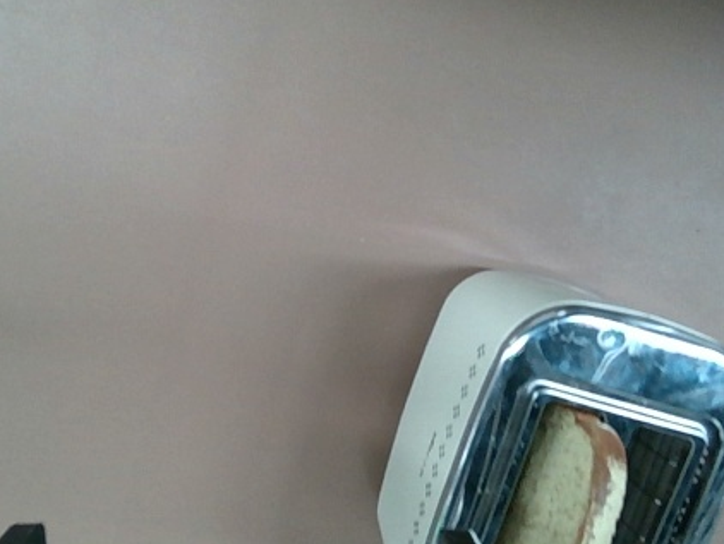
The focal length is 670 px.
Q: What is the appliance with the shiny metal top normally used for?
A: It is normally used for toasting bread.
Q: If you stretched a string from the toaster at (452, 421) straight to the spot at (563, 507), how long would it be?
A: Just about 0.079 m.
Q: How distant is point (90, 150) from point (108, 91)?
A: Straight line: 0.047 m.
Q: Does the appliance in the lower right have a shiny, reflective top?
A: Yes, its top is shiny, reflective metal.
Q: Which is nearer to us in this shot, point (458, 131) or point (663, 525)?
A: Closer: point (663, 525)
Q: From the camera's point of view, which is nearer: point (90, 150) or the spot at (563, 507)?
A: The spot at (563, 507), by the look of it.
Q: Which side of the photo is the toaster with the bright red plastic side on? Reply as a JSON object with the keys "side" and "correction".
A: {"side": "right", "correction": "The toaster's side is cream or off-white, not bright red."}
